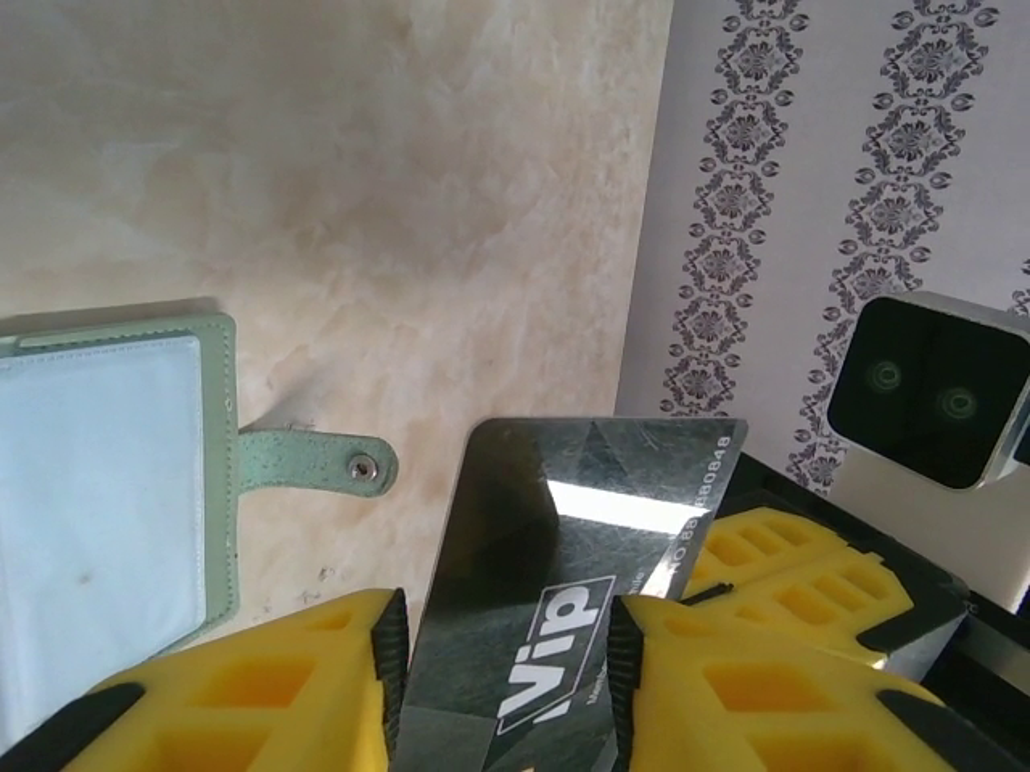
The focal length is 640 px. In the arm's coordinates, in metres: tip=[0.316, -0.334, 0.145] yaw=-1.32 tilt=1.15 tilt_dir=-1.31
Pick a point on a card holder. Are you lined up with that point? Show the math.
Card holder: at (103, 483)
Going straight down, the gripper lands at: (12, 444)
Gap right in the picture ≈ 0.015 m
Gap up in the picture ≈ -0.020 m
Picture right, in the arm's axes = (cos(yaw), sin(yaw)) = (cos(-1.32), sin(-1.32)) = (0.248, -0.969)
Picture up, in the arm's axes = (-sin(yaw), cos(yaw)) = (0.969, 0.248)
Move = gap right * picture right + gap up * picture up = 0.015 * (0.248, -0.969) + (-0.020) * (0.969, 0.248) = (-0.016, -0.019) m
Target = tip + move = (0.316, -0.334) + (-0.016, -0.019) = (0.300, -0.353) m
Distance to move = sqrt((-0.016)^2 + (-0.019)^2) = 0.025 m
Lined up (within 0.02 m)? 0.025 >= 0.02, so no
